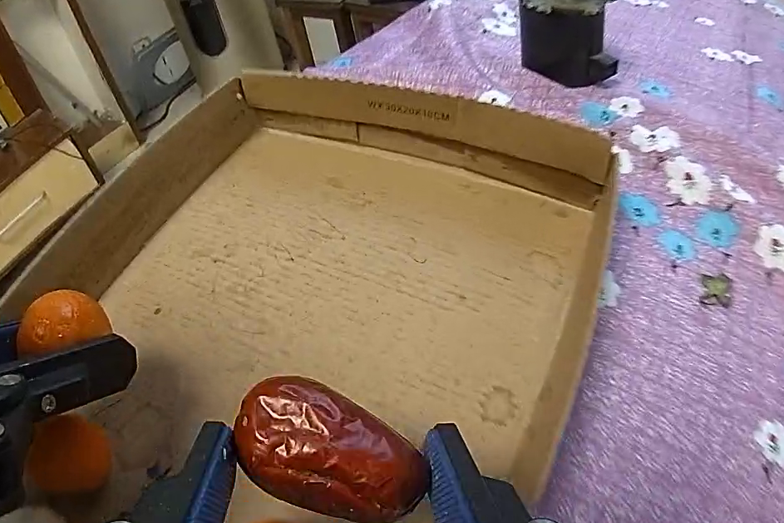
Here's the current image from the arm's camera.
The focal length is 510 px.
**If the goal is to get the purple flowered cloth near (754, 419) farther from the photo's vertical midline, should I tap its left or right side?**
Left

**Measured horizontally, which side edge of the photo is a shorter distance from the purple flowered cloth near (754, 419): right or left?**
Right

